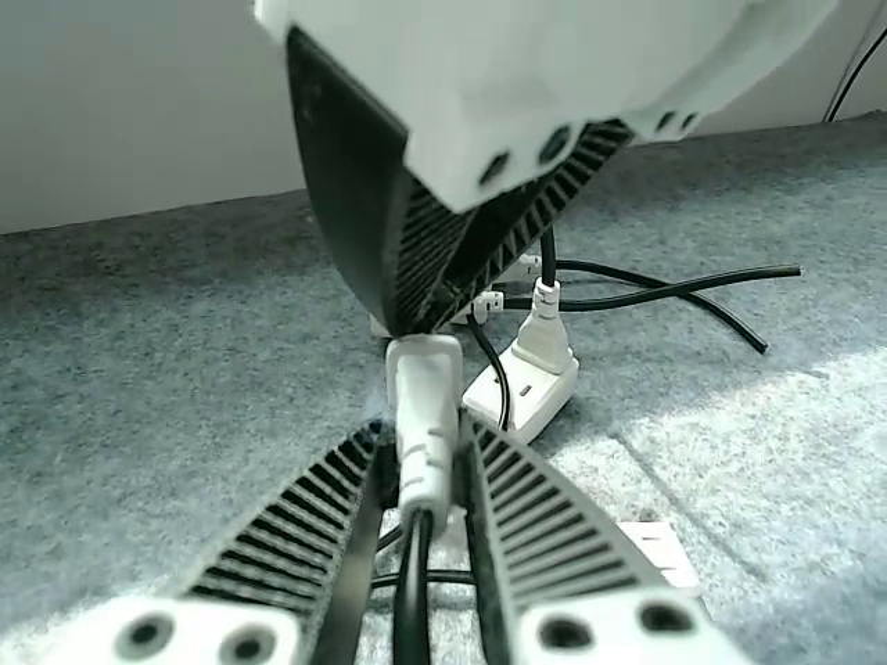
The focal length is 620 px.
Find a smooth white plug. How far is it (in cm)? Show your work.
Location: (423, 363)
Edge pixels: (397, 435), (458, 435)
Size in the image = 458 - 397 = 61 px
Physical size ≈ 1.2 cm
Depth = focal length × physical size / size in the image = 620 × 1.2 / 61 = 12.2 cm
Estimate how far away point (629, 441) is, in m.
0.28
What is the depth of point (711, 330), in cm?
36.2
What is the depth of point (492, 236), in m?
0.13
